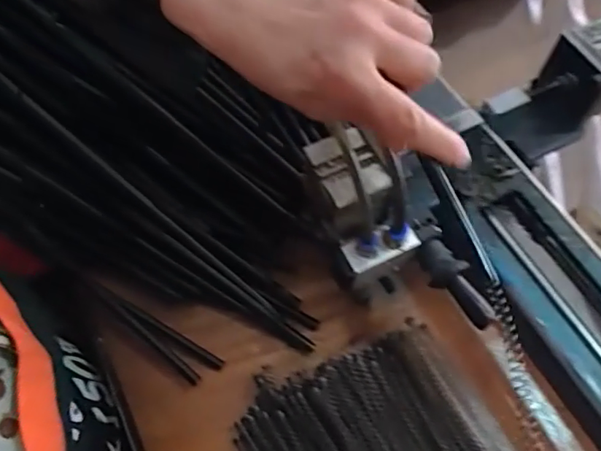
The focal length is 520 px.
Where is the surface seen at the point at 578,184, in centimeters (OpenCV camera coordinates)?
(28.2, -4.2, 52.4)

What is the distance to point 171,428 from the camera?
1.377 feet

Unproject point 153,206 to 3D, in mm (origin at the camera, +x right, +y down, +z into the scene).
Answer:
(-130, -16, 456)

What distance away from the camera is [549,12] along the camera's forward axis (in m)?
0.644

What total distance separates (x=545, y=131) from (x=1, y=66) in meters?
0.489

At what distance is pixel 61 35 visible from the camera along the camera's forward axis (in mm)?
497

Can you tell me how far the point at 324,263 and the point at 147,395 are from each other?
187 mm

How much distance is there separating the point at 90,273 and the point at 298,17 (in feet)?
1.012

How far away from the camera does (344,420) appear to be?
15.03 inches

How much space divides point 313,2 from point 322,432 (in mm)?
291

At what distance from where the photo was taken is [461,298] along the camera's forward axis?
356mm

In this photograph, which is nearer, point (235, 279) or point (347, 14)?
point (347, 14)

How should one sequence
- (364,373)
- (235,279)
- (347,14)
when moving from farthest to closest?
(235,279) → (364,373) → (347,14)

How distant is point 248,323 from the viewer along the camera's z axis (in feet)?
1.501

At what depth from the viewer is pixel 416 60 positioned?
0.271m

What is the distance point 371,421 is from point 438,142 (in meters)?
0.223

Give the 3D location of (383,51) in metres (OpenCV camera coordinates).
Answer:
(0.042, -0.089, 0.264)

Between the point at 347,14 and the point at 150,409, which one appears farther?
the point at 150,409

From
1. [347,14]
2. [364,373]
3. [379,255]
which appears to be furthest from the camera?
[364,373]

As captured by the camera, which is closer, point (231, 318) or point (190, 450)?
point (190, 450)

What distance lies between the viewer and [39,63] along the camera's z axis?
0.495 m

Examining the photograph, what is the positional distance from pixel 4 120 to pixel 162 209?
0.171 m

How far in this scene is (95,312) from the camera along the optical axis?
1.526 feet
